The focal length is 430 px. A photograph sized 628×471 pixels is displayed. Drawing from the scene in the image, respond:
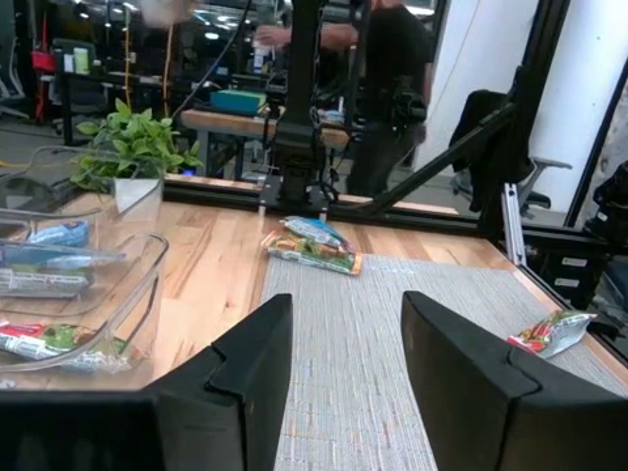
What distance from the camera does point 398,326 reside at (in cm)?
45.6

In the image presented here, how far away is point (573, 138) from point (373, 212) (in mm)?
2966

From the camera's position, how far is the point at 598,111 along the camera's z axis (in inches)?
111.46

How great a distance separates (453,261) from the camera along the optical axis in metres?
0.656

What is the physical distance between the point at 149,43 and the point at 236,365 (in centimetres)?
446.9

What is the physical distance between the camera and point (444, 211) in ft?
2.671

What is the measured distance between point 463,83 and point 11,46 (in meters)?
4.476

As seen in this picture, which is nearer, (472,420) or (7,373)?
(472,420)

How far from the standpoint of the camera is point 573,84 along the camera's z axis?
3113mm

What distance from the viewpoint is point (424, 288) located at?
1.810 feet

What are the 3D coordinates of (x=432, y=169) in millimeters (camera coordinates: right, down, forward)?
(206, -115, 742)

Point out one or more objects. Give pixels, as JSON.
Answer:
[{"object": "person", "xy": [395, 66]}]

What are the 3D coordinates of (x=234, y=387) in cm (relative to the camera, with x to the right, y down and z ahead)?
(-1.1, 2.2, 6.0)

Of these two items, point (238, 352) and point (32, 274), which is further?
point (32, 274)

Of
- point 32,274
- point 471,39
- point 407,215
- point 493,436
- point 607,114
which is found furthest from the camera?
point 471,39

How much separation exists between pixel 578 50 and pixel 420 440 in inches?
144.39

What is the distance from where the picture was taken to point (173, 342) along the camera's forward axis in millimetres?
382

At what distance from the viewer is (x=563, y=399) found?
5.6 cm
